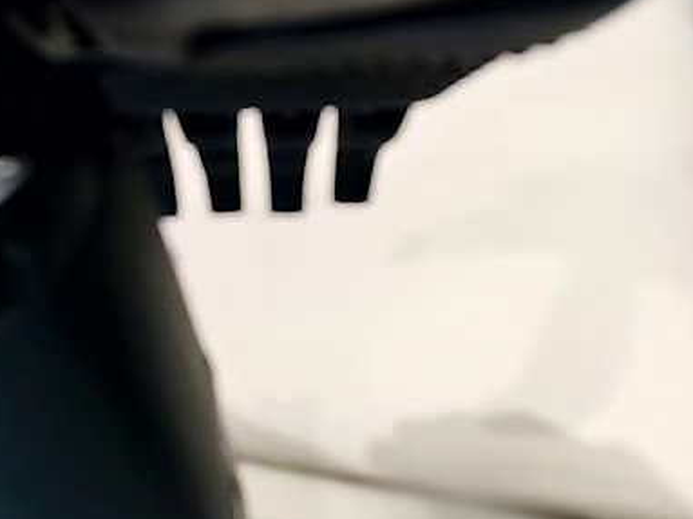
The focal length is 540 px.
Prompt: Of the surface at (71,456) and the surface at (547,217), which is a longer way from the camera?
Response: surface at (547,217)

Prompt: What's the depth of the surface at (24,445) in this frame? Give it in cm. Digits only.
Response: 6.0

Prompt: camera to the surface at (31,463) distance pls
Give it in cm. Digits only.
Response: 6.2

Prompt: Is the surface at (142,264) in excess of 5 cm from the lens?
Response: Yes.

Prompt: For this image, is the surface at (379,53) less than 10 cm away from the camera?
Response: Yes.

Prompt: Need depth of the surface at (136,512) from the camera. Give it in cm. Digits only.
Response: 7.2

